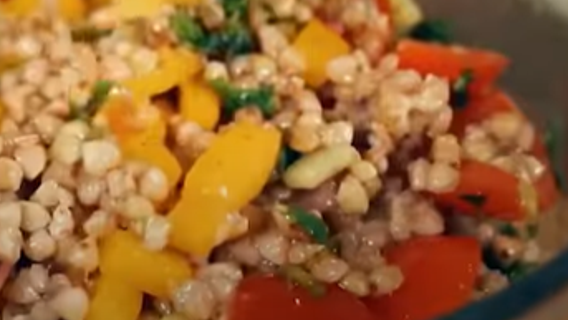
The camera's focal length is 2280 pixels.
width of the diced yellow pepper seen at 222,184 in scene ... 0.9 centimeters
the diced yellow pepper seen at 222,184 longest dimension ... 2.0 centimeters
